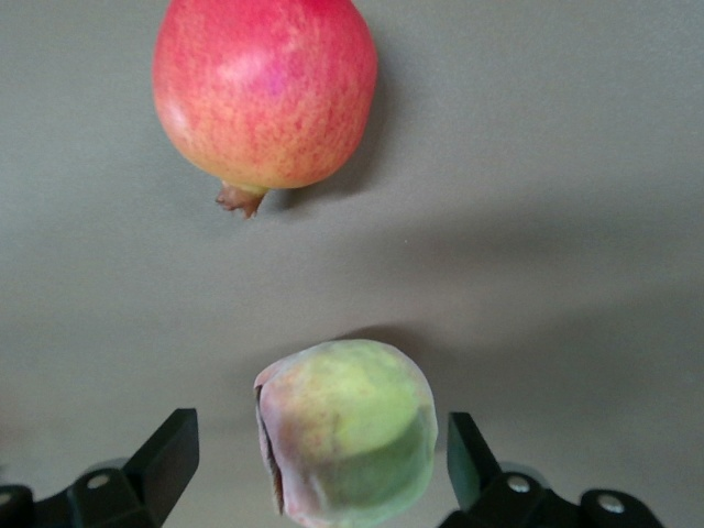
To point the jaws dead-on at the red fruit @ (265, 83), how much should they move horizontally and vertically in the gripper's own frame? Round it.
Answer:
2 centimeters left / 12 centimeters up
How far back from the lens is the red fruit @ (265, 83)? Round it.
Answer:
13 centimeters
